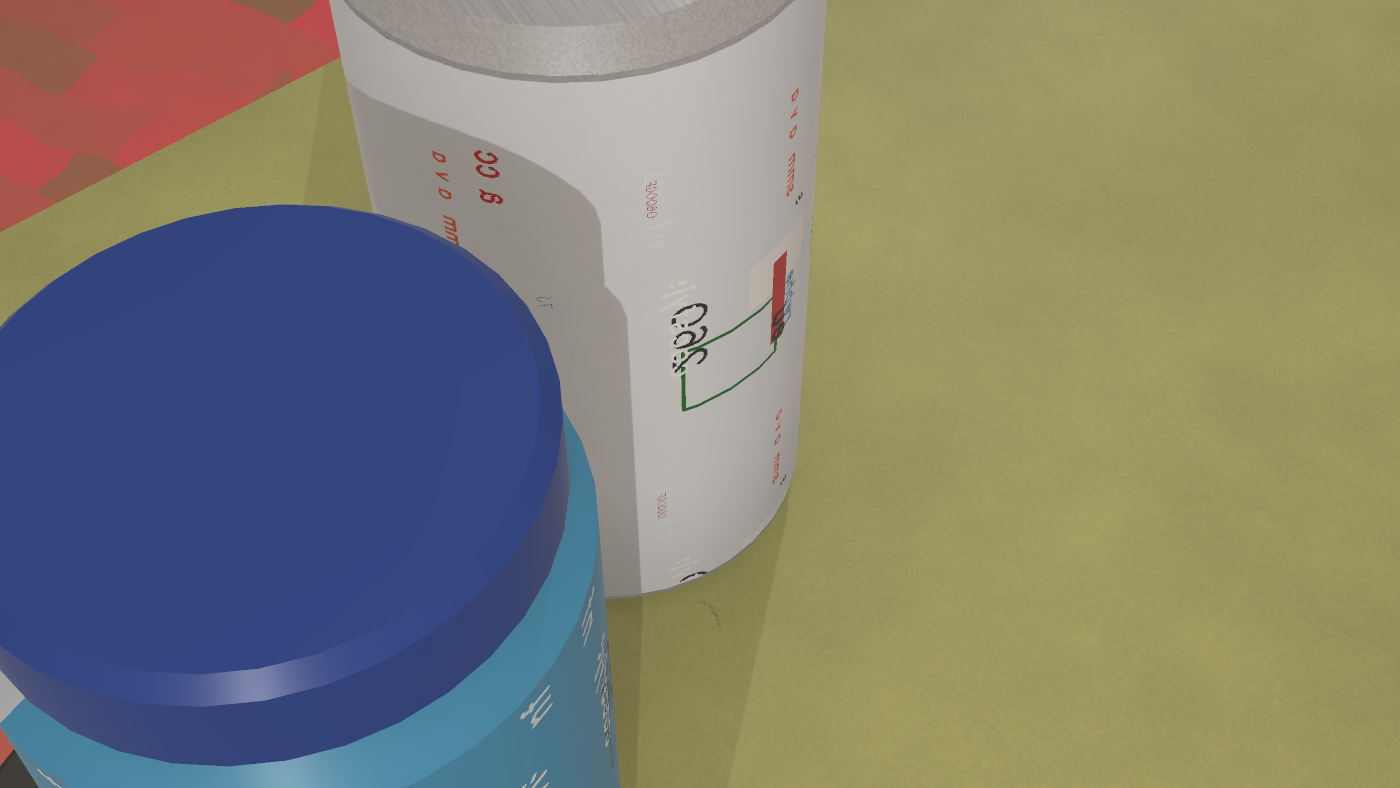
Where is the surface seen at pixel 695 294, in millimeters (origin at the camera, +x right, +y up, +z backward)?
(-1, 14, -244)

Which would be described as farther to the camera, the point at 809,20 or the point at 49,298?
the point at 809,20

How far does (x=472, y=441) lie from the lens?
0.17m

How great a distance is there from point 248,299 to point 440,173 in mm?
53

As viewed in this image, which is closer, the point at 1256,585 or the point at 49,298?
the point at 49,298

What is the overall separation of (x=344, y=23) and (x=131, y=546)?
0.09 m

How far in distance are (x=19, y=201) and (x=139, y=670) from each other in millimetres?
1583

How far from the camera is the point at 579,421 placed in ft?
0.85

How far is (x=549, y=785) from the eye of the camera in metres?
0.19

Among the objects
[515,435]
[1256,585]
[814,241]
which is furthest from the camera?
[814,241]

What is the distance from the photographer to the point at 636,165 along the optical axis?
0.727ft

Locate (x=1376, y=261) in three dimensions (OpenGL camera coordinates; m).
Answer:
(0.133, 0.026, -0.351)

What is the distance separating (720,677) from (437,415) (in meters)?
0.13

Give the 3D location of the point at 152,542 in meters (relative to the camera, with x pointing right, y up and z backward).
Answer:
(-0.049, -0.013, -0.161)

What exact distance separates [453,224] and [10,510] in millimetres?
84

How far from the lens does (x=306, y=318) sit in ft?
0.58

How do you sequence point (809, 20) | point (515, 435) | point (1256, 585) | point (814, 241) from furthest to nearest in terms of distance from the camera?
1. point (814, 241)
2. point (1256, 585)
3. point (809, 20)
4. point (515, 435)

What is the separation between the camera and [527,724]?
0.18 m

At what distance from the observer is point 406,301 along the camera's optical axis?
179 millimetres

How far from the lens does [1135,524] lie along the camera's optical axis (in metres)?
0.31

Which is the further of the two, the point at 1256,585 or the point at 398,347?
the point at 1256,585

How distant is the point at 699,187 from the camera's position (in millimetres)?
229

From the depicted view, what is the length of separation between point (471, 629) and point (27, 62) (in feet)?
5.68
